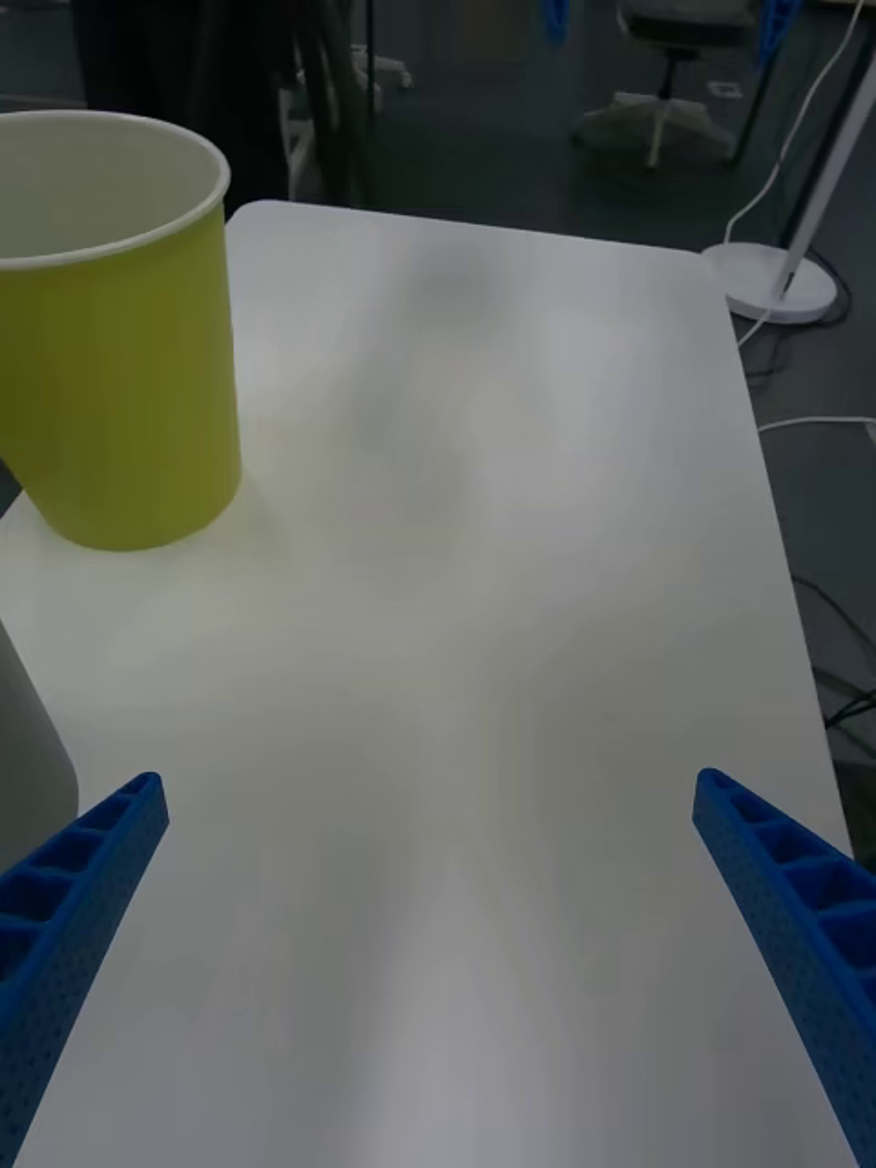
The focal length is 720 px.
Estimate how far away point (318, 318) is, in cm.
74.7
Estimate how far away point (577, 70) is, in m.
3.835
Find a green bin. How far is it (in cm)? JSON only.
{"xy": [119, 347], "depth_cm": 39.6}
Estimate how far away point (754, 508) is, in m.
0.596
